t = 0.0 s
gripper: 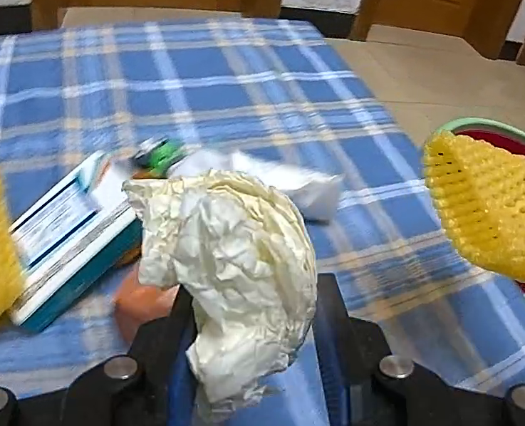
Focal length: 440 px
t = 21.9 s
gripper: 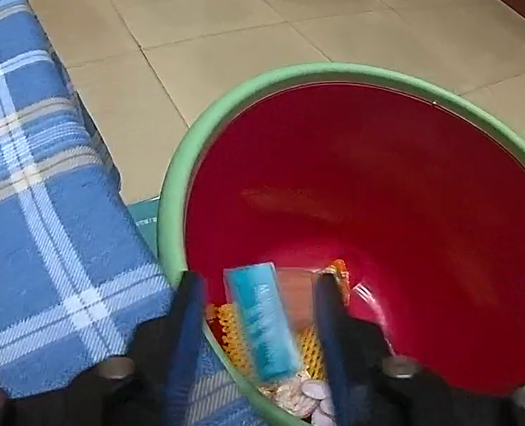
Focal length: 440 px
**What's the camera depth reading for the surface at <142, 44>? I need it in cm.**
115.7

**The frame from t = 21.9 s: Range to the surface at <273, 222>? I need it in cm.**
38.5

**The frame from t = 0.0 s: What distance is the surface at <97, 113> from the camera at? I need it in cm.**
31.4

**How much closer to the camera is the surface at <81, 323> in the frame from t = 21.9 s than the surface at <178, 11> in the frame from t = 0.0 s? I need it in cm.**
157.8

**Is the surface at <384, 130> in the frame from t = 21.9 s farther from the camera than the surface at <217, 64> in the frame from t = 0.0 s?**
nope

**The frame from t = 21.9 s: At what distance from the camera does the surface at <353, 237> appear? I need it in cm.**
43.7

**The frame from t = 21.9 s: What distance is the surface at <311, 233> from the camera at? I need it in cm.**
42.4

